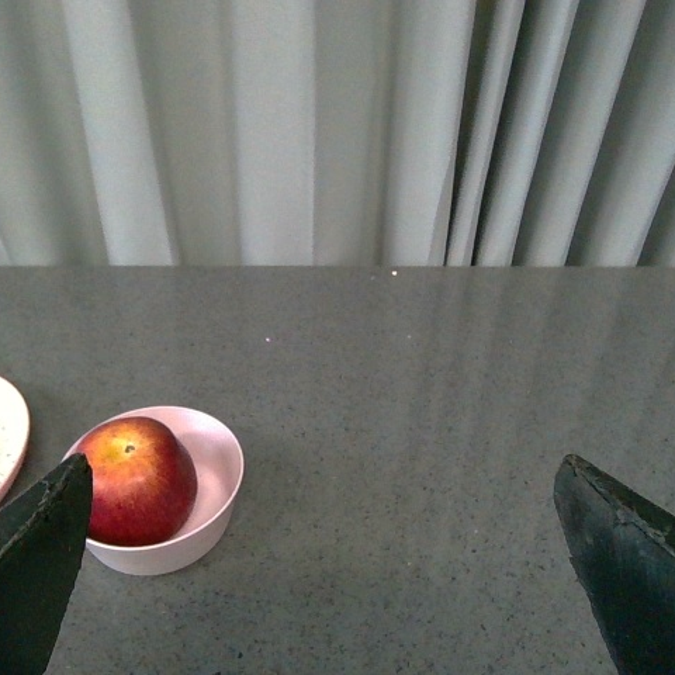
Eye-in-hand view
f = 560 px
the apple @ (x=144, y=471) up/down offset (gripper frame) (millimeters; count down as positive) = 162
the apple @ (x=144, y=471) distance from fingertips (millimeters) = 253
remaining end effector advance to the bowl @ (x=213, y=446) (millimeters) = 237
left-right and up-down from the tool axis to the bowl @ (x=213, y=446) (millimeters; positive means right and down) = [-55, 196]
